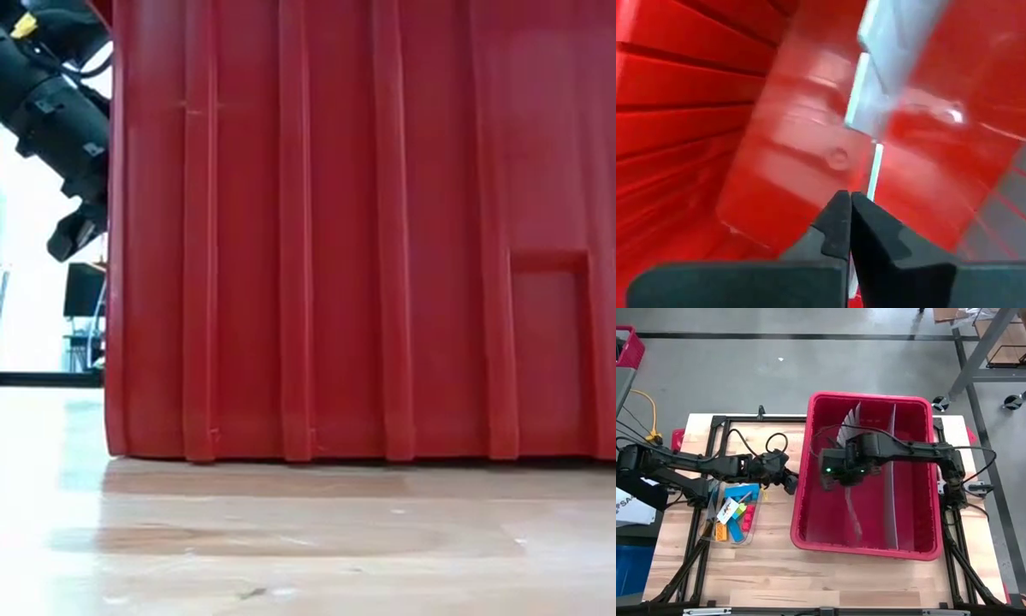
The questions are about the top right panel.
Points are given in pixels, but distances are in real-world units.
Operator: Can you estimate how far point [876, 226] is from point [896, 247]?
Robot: 0.012 m
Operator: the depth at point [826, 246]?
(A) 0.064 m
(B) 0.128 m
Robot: (A) 0.064 m
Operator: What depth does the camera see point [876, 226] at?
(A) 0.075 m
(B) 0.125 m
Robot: (A) 0.075 m
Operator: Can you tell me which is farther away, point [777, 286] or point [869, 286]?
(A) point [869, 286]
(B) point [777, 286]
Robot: (A) point [869, 286]
